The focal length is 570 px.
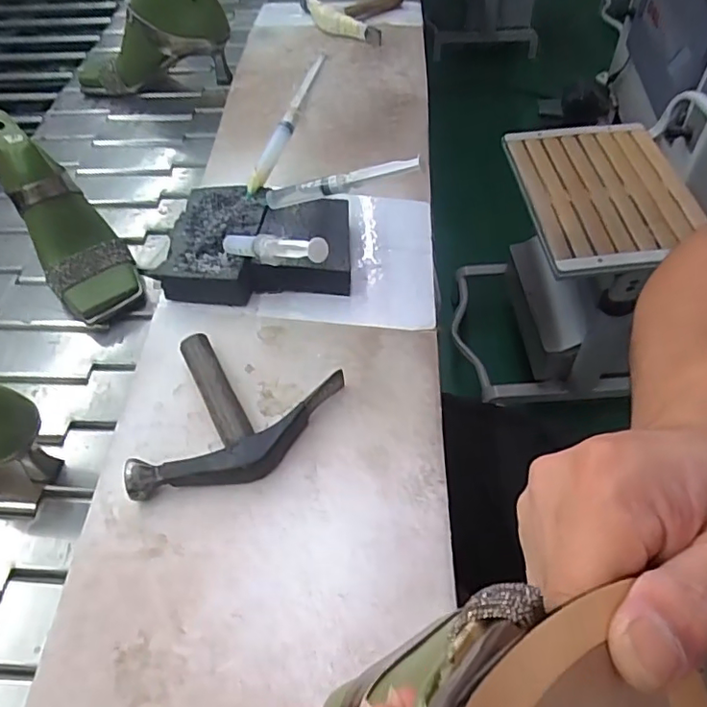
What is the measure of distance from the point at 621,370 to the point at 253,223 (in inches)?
36.90

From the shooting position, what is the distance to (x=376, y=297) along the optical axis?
1.680 ft

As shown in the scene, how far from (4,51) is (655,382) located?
1.25m

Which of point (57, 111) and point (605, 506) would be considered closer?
point (605, 506)

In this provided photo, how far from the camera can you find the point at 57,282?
567mm

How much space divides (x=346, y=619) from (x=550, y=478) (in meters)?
0.21

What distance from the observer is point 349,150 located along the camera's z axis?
629 millimetres

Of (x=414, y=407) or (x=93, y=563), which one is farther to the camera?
(x=414, y=407)

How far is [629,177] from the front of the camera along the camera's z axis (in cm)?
102.9

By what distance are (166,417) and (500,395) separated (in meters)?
0.86

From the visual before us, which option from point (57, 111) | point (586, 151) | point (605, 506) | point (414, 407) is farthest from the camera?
point (586, 151)

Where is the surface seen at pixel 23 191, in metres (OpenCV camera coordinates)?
(-0.320, -0.157, 0.550)

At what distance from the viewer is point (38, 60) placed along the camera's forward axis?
3.265ft

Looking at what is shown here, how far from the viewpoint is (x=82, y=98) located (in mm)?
858

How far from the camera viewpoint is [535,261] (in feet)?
4.00

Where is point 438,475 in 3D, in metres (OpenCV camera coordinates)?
(0.061, 0.087, 0.406)

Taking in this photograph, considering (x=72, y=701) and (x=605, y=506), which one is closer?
(x=605, y=506)

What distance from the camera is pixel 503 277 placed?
1413 millimetres

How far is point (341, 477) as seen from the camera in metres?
0.41

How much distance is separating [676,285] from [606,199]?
741mm

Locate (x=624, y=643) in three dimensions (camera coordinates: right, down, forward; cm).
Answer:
(7.2, 7.7, 15.0)

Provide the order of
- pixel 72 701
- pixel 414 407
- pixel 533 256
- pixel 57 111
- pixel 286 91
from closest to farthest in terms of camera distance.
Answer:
pixel 72 701 → pixel 414 407 → pixel 286 91 → pixel 57 111 → pixel 533 256

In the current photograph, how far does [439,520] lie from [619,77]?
1981 mm
